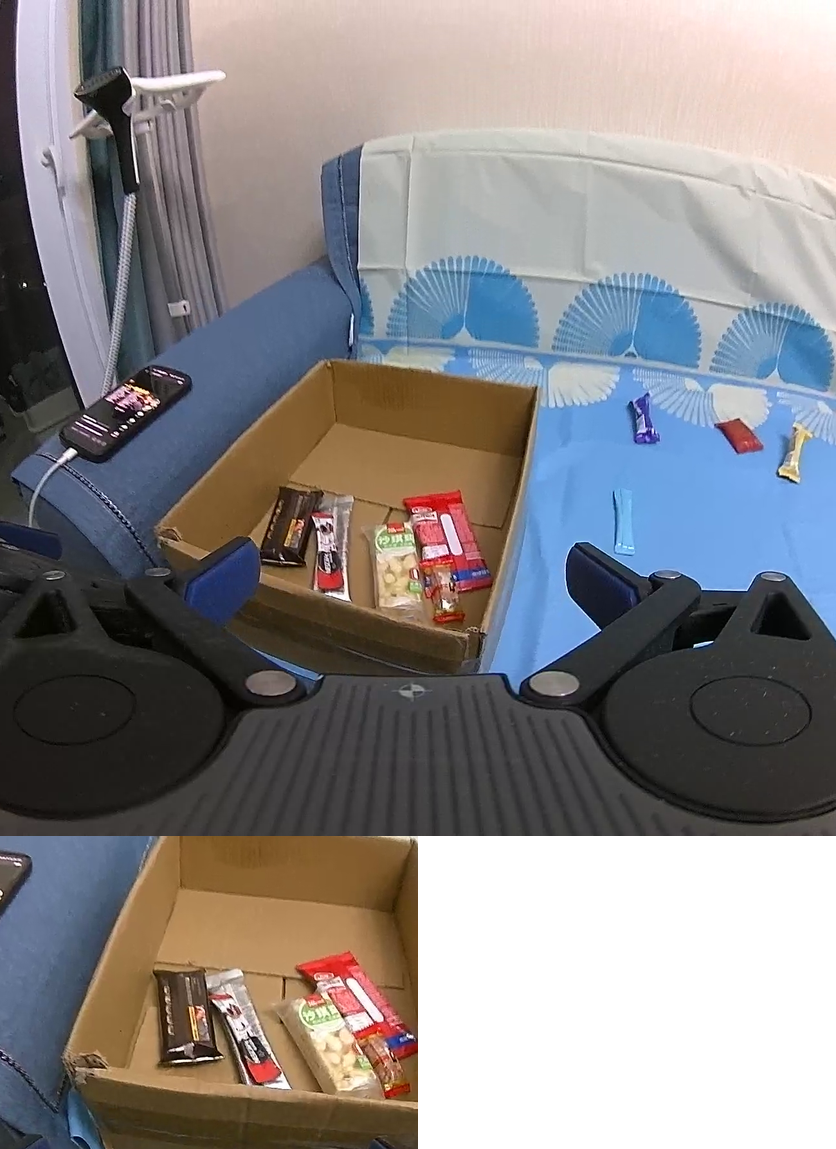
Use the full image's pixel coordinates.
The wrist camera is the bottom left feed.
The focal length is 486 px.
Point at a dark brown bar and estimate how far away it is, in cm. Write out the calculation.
Pixel: (188, 1018)
Edge pixels: (158, 1019), (211, 1016)
Apparent span = √((211 - 158)² + (1019 - 1016)²) = 53 px
Real span ≈ 4.6 cm
Depth = focal length × real span / apparent span = 486 × 4.6 / 53 = 42.2 cm
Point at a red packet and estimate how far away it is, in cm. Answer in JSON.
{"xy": [356, 1005], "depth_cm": 42.9}
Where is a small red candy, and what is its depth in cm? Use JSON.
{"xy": [386, 1070], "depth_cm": 37.7}
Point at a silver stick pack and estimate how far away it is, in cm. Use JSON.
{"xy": [247, 1031], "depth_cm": 41.0}
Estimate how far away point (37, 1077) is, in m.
0.33
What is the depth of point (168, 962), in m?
0.49
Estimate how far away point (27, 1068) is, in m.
0.32
